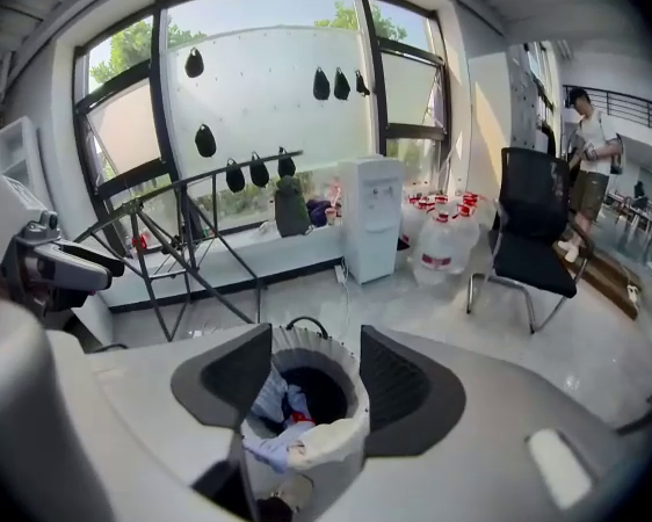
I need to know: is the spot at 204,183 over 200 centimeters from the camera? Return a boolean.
False
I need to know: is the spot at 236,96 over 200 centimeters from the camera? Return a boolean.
False
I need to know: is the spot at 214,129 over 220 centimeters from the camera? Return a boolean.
False
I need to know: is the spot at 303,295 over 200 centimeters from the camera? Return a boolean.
False
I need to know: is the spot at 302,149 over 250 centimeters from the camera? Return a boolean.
False
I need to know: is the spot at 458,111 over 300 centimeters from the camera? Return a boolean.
False
